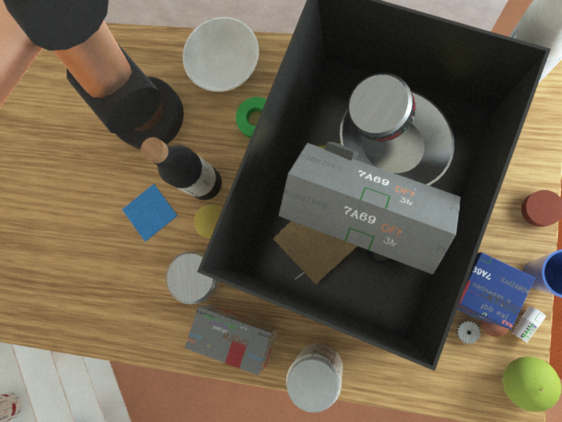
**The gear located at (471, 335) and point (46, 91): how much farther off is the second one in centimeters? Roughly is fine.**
About 17 cm.

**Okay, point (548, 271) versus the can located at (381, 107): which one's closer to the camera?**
The can located at (381, 107).

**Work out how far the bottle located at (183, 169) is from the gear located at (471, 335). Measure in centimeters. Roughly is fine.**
About 49 cm.

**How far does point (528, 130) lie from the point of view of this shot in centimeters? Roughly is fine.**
About 79 cm.

